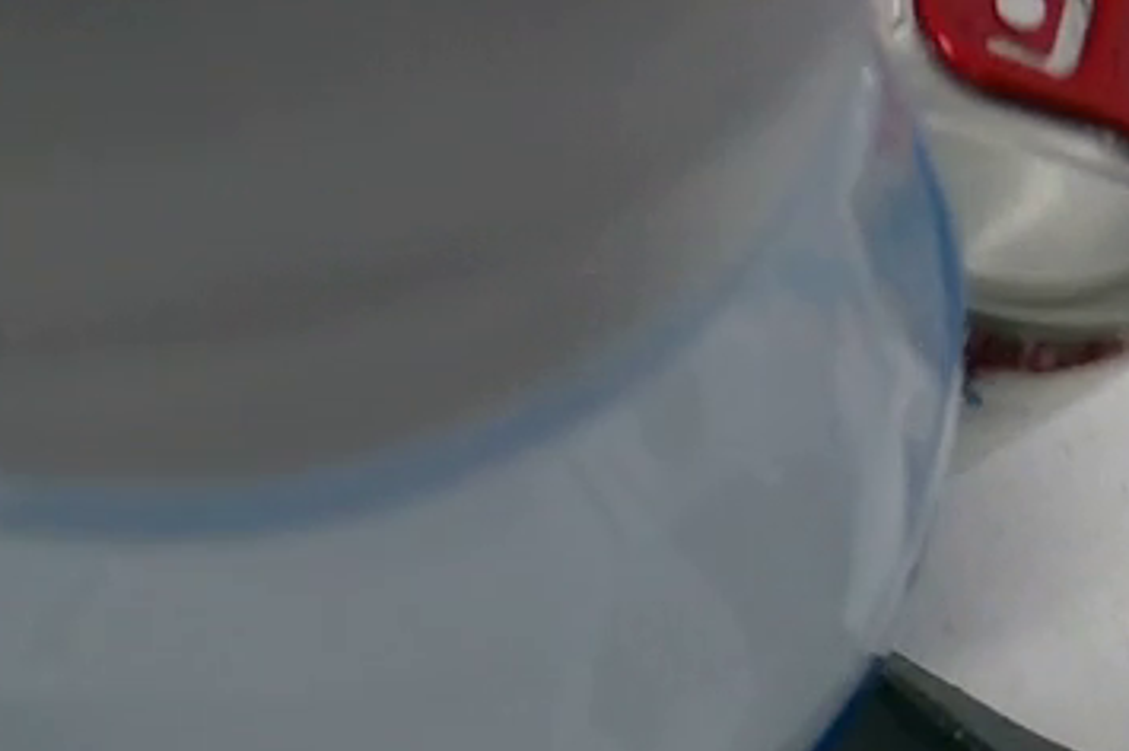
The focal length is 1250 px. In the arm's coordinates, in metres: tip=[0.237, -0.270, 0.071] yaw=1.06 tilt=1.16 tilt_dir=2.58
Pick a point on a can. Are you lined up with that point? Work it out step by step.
Can: pixel (1117, 14)
Spot straight below the gripper: (430, 711)
Gap right in the picture: about 0.042 m
Gap up in the picture: about 0.036 m
Picture right, in the arm's axes = (cos(yaw), sin(yaw)) = (cos(1.06), sin(1.06)) = (0.489, 0.872)
Picture up, in the arm's axes = (-sin(yaw), cos(yaw)) = (-0.872, 0.489)
Move = gap right * picture right + gap up * picture up = 0.042 * (0.489, 0.872) + 0.036 * (-0.872, 0.489) = (-0.011, 0.054) m
Goal = tip + move = (0.237, -0.270) + (-0.011, 0.054) = (0.226, -0.216) m
Distance to move = sqrt((-0.011)^2 + 0.054^2) = 0.055 m
Lined up (within 0.02 m)? 0.055 >= 0.02, so no
